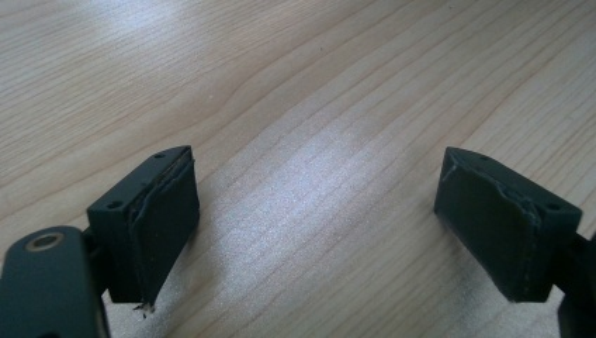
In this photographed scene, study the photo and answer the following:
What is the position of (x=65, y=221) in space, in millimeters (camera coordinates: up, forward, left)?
(-18, 101, 78)

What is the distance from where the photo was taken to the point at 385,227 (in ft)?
0.34

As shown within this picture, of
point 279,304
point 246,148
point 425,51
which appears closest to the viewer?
point 279,304

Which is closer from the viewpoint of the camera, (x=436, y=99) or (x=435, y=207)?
(x=435, y=207)

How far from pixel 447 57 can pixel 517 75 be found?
3.0 cm

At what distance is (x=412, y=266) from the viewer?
0.10 m

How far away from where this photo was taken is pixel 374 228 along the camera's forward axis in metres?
0.10

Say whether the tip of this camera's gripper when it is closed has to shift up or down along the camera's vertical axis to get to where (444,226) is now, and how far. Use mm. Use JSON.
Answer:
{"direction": "down", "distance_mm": 17}

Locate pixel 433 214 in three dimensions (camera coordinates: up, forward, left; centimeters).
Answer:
(-1.6, 10.5, -4.7)

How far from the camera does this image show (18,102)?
12.0 centimetres

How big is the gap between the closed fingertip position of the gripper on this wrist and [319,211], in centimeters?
1.5

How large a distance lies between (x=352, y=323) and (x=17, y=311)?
0.256 feet

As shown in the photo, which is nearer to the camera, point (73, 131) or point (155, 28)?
point (73, 131)

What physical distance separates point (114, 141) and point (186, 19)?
67 millimetres

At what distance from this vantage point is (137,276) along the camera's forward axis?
2.24 inches

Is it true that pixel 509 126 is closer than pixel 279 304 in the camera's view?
No

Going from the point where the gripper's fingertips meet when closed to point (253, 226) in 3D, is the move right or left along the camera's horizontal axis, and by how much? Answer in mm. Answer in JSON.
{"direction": "left", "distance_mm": 25}

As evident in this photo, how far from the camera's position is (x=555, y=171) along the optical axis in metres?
0.11

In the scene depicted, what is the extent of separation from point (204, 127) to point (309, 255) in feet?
0.20

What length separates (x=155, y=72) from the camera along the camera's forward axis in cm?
12.7

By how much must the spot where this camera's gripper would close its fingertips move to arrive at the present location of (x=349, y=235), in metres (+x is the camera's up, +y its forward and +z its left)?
(-0.020, -0.010, -0.007)

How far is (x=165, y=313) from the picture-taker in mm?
91

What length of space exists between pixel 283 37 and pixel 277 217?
8.3cm

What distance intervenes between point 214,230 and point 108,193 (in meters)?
0.05

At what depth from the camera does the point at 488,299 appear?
9.4 cm

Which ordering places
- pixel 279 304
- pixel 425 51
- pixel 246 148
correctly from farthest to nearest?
pixel 425 51 > pixel 246 148 > pixel 279 304

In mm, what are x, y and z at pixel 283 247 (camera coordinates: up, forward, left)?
(-25, 100, 5)
